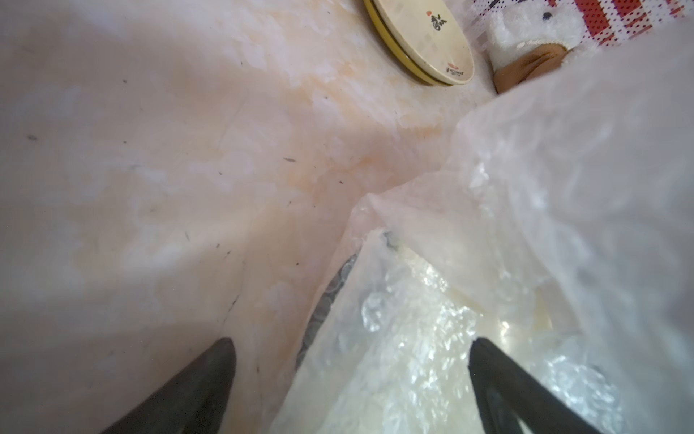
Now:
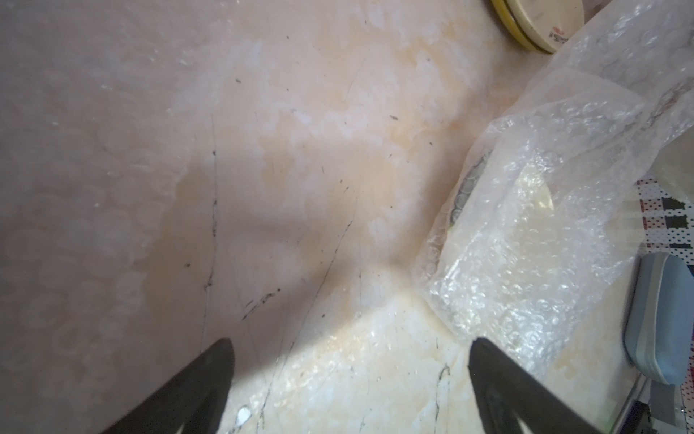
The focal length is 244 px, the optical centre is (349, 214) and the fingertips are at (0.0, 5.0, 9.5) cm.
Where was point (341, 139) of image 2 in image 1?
[214, 193]
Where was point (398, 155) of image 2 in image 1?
[299, 201]
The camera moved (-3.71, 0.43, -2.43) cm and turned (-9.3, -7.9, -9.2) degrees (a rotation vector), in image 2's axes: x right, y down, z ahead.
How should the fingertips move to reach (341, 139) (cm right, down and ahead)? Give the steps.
In image 1: (214, 193)
Lens distortion: small
With the camera's turn undone = (214, 193) rotated by (9.3, 7.9, 9.2) degrees = (259, 137)
Disparity in x = 259 - 341 = -82 px
Pixels from centre = 259 - 349 = -90 px
Depth = (focal length * move right - pixels from centre * move ahead) / disparity = (244 * (-3.71) - (-90) * (-2.43)) / (-82) = (-905.24 - 218.7) / (-82) = -1123.94 / (-82) = 13.7 cm
Right of the camera ≈ -0.5 cm
Down from the camera ≈ -3.9 cm
From the fingertips = (right, down, depth) - fingertips = (-0.5, -3.9, 13.7) - (0.0, 5.0, 9.5) = (-0.5, -8.9, 4.2) cm
If I closed now, would that point be between the fingertips? no
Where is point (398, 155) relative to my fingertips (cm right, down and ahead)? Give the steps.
In image 1: (299, 201)
Lens distortion: small
With the camera's turn undone = (299, 201) rotated by (9.3, 7.9, 9.2) degrees = (338, 156)
Disparity in x = 338 - 398 = -60 px
Pixels from centre = 338 - 349 = -11 px
Depth = (focal length * move right - pixels from centre * move ahead) / disparity = (244 * (-3.71) - (-11) * (-2.43)) / (-60) = (-905.24 - 26.73) / (-60) = -931.97 / (-60) = 15.5 cm
Right of the camera ≈ 3.1 cm
Down from the camera ≈ -3.5 cm
From the fingertips = (right, down, depth) - fingertips = (3.1, -3.5, 15.5) - (0.0, 5.0, 9.5) = (3.1, -8.5, 6.0) cm
If I closed now, would that point be between the fingertips? no
